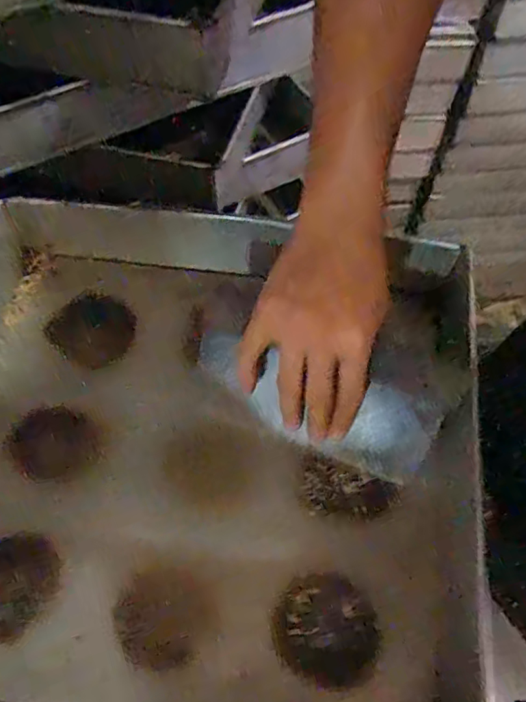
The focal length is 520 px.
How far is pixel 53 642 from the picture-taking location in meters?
0.329

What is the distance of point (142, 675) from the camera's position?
31.8 centimetres

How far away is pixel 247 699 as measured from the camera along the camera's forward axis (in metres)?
0.313

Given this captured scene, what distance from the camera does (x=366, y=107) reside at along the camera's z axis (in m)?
0.385

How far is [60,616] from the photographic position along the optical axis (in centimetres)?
34.2

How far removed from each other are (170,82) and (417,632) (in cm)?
55.1

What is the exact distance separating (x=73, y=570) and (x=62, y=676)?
76mm

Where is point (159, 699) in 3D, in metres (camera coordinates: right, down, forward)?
(-0.070, 0.239, 0.307)

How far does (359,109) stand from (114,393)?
0.891ft

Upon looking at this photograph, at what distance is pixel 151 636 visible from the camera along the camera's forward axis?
1.104ft

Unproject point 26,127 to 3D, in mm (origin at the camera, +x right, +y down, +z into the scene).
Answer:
(-229, -201, 544)

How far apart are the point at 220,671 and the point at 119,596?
0.094 meters

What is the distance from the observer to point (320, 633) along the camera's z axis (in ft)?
1.130

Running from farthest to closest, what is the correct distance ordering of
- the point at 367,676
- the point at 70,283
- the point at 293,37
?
the point at 293,37 → the point at 70,283 → the point at 367,676

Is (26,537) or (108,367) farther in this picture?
(108,367)

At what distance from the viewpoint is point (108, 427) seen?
0.428 meters

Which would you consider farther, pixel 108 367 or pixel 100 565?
pixel 108 367

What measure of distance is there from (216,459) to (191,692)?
0.180m

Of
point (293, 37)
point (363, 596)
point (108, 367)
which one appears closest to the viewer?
point (363, 596)

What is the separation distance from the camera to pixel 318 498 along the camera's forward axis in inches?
15.96

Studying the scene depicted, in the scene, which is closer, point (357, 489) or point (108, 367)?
point (357, 489)

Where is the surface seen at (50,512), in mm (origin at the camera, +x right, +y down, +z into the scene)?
(-171, 131, 386)

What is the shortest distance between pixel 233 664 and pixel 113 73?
531 millimetres
